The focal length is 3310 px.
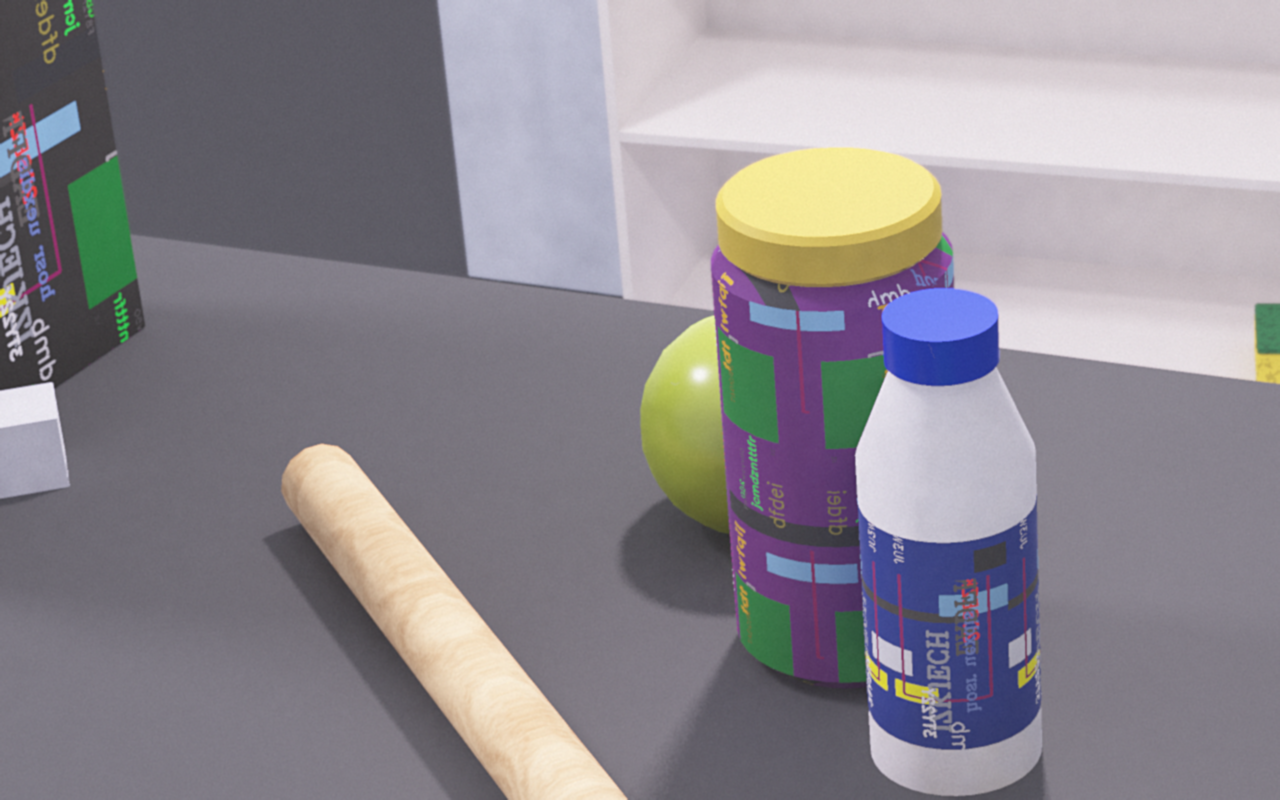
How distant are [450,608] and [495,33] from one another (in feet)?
6.166

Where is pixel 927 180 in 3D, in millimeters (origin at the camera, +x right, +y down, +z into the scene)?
(78, -60, 903)

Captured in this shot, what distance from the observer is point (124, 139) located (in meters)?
3.263

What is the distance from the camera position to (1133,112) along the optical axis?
7.501 feet

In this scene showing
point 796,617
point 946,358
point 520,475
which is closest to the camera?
point 946,358

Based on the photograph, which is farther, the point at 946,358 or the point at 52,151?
the point at 52,151

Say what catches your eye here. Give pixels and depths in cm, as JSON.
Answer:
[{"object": "jar", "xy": [810, 382], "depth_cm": 89.4}]

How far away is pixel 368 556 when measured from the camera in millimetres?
986

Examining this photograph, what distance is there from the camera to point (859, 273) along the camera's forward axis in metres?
0.881

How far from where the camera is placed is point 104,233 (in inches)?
45.46

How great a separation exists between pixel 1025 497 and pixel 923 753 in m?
0.079

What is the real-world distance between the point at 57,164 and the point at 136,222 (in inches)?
78.04

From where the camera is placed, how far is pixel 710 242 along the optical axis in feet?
8.332

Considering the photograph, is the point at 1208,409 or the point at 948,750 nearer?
the point at 948,750

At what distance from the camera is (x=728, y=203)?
0.900 m

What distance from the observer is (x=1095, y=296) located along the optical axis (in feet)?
7.934

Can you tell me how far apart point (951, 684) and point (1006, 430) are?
2.85 inches

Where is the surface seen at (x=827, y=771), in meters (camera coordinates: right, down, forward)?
(0.052, 0.102, 0.911)
